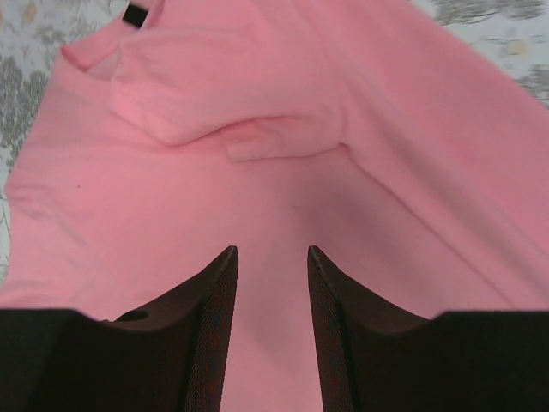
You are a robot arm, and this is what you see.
<question>Is the robot's tool lined up with the pink shirt at (420,186), allowing 2 in of error? Write 1 for yes and 0 for no.</question>
<answer>0</answer>
<question>The small black tag at (135,15) is on the left or the right of the end effector?</question>
<answer>For the small black tag at (135,15), it's left.</answer>
<question>Is the gripper going to be short of the pink shirt at (420,186) even after moving 2 in in the direction it points? Write 1 for yes and 0 for no.</question>
<answer>1</answer>
<question>How far off is the small black tag at (135,15) from whoever took this picture? Round it.</question>
<answer>I'd estimate 10 in.</answer>
